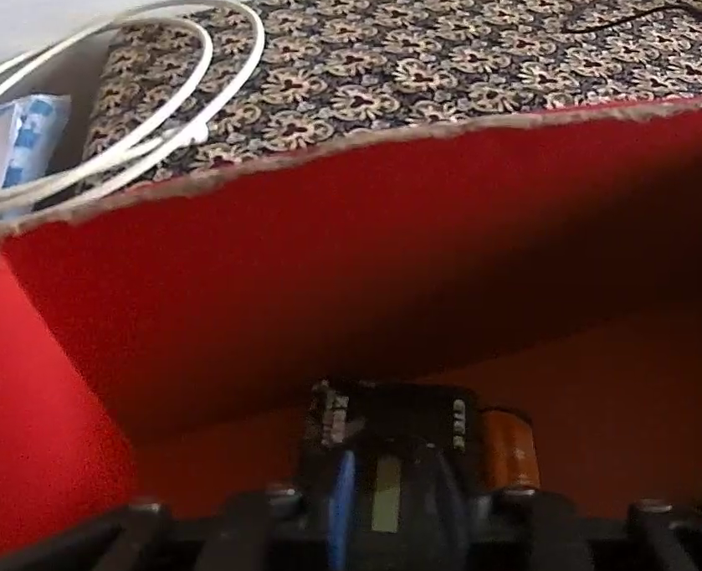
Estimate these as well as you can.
Where in the image can you see a red-lined box? (Use "unknown" if it's out of view.)

222,264

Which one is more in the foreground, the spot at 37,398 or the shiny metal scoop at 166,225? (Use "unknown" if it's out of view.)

unknown

